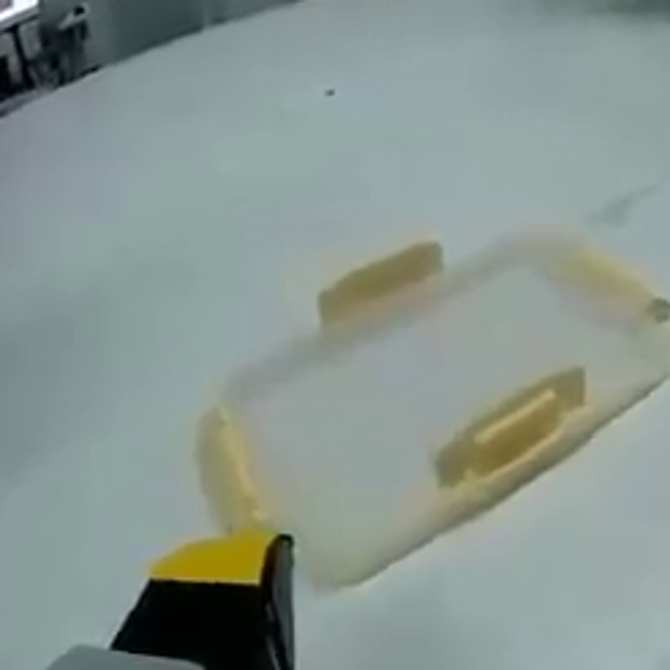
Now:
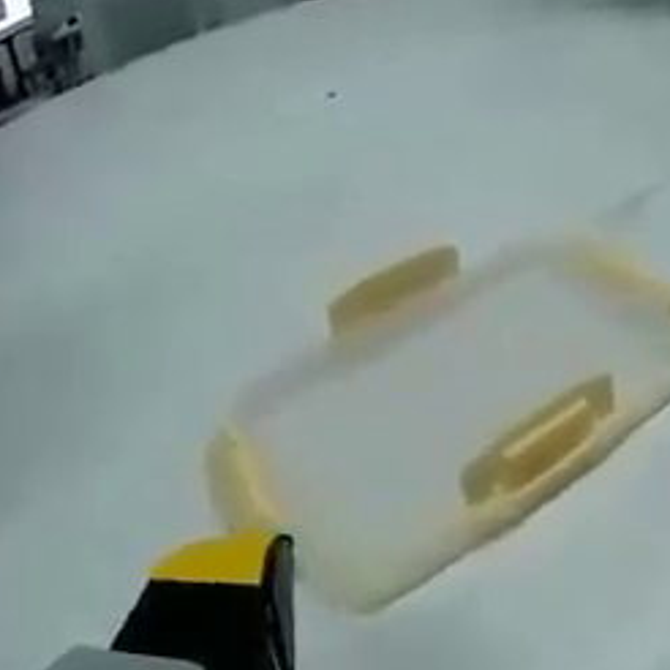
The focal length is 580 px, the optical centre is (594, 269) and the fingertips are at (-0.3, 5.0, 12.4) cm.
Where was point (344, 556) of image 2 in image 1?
[329, 541]
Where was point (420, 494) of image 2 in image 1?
[401, 480]
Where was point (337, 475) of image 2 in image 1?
[322, 459]
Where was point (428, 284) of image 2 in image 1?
[413, 279]
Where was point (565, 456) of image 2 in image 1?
[534, 445]
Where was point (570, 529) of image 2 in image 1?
[541, 516]
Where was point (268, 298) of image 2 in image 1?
[262, 288]
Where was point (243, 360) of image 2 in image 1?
[236, 348]
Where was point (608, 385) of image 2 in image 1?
[580, 379]
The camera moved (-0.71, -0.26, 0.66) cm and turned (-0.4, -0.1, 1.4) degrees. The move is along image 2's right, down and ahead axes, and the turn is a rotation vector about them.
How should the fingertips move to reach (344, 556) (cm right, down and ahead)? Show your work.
Same point in image 1: (329, 541)
Lens distortion: too large to triangulate
Depth by eye ≈ 15.6 cm
Right of the camera ≈ -8.0 cm
Down from the camera ≈ 9.2 cm
Offset = (right, down, depth) - fingertips = (-8.0, 9.2, 15.6) - (-0.3, 5.0, 12.4) = (-7.7, 4.2, 3.2) cm
Between the fingers? no
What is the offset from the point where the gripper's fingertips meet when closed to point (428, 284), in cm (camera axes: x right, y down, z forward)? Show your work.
Same point in image 1: (413, 279)
Lens distortion: too large to triangulate
Depth by eye ≈ 24.0 cm
Right of the camera ≈ -7.1 cm
Down from the camera ≈ 0.7 cm
Offset = (right, down, depth) - fingertips = (-7.1, 0.7, 24.0) - (-0.3, 5.0, 12.4) = (-6.8, -4.3, 11.6) cm
Between the fingers? no
